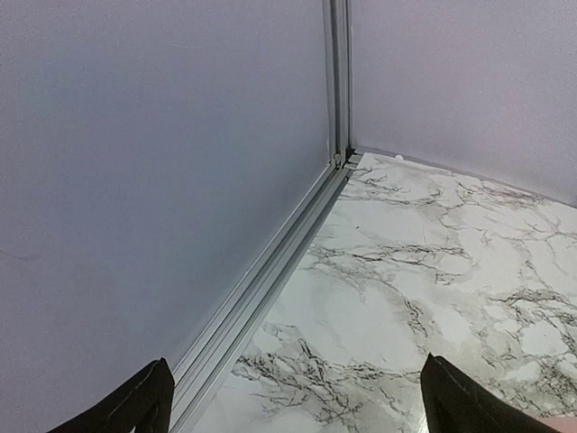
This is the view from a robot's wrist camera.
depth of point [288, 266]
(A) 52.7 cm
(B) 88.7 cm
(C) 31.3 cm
(C)
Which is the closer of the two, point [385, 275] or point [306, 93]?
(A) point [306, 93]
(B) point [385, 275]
(B)
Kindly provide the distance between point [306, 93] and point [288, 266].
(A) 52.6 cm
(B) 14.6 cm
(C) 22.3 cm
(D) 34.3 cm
(C)
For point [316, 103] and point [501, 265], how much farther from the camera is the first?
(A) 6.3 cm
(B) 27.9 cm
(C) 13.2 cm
(C)
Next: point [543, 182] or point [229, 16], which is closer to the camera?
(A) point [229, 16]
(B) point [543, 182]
(A)
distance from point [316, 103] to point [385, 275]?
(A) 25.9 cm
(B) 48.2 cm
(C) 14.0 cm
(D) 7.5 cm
(A)
